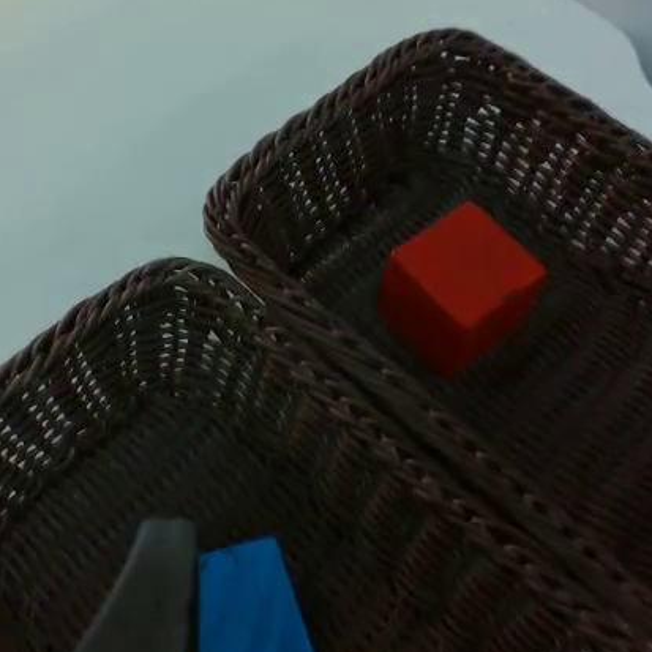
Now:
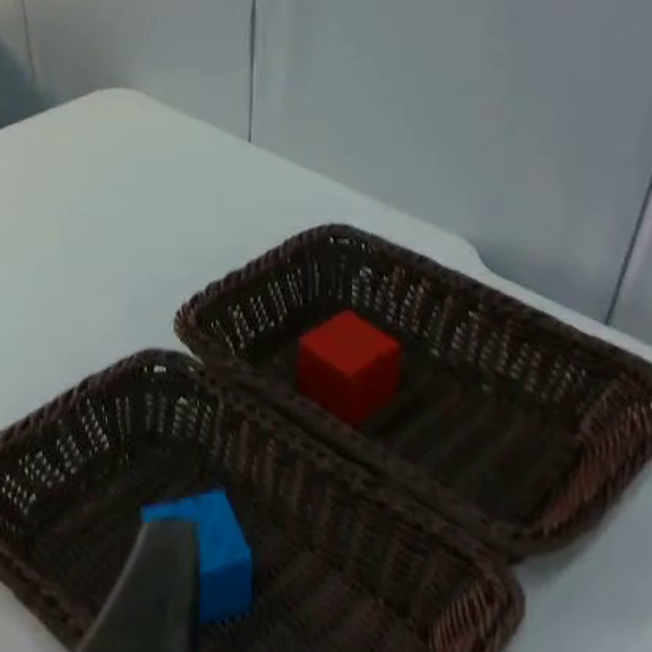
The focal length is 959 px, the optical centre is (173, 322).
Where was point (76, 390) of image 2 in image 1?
[58, 333]
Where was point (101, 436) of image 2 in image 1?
[96, 388]
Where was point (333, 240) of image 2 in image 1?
[446, 56]
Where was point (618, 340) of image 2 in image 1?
out of view
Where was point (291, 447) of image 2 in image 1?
[374, 452]
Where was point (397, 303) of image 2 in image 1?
[530, 164]
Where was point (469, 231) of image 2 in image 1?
[632, 16]
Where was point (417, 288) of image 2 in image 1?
[567, 146]
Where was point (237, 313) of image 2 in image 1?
[296, 182]
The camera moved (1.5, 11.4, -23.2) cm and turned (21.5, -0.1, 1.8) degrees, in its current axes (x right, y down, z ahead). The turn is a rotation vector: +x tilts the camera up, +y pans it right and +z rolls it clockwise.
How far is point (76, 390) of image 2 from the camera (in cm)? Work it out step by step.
Same point in image 1: (58, 333)
Lens distortion: small
Corrected for the turn = (58, 333) rotated by (-21.5, 0.1, -1.8) degrees = (57, 716)
Disparity in y = 716 - 390 = 326 px
Pixels from centre = 716 - 322 = 394 px
Depth = (focal length * move down - pixels from centre * move ahead) / disparity = (959 * 11.4 - 394 * (-23.2)) / 326 = (10932.6 - (-9140.8)) / 326 = 20073.4 / 326 = 61.6 cm
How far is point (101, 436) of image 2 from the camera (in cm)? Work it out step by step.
Same point in image 1: (96, 388)
Lens distortion: small
Corrected for the turn = (96, 388) rotated by (-21.5, 0.1, -1.8) degrees = (98, 781)
Disparity in y = 781 - 436 = 345 px
Pixels from centre = 781 - 322 = 459 px
Depth = (focal length * move down - pixels from centre * move ahead) / disparity = (959 * 11.4 - 459 * (-23.2)) / 345 = (10932.6 - (-10648.8)) / 345 = 21581.4 / 345 = 62.6 cm
